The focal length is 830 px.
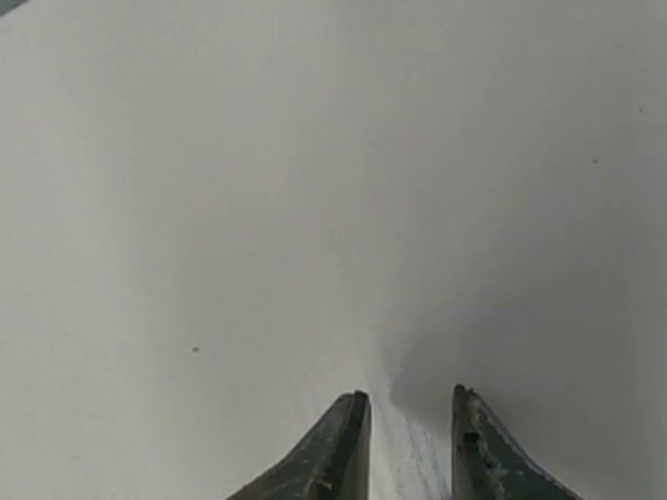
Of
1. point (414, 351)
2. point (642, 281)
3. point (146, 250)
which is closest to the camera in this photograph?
point (642, 281)

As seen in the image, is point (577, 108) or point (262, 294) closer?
point (577, 108)

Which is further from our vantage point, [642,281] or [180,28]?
[180,28]

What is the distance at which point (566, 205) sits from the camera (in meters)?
0.130

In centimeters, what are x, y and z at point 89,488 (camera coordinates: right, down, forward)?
(-5.5, 5.4, 19.1)

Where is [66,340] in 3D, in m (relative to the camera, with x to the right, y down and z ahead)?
(-0.058, 0.020, 0.188)

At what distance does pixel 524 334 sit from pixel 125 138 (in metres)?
0.090

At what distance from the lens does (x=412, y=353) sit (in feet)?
0.480

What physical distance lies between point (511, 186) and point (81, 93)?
93 millimetres

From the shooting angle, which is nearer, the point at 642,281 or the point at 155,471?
the point at 642,281

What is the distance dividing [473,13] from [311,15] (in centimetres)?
3.0

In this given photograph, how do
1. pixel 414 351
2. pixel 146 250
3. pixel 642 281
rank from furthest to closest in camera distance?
1. pixel 146 250
2. pixel 414 351
3. pixel 642 281

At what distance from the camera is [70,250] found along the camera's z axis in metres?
0.184

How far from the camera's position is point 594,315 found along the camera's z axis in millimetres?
129

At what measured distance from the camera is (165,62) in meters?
0.166

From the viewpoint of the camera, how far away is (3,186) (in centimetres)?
19.2

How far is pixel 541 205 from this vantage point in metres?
0.132

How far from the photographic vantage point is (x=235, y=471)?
16.9 cm

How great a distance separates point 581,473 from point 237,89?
0.093m

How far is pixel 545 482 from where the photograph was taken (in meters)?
0.097

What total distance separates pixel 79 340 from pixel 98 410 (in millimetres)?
16

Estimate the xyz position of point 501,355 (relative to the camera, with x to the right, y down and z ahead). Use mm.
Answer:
(29, 18, 138)
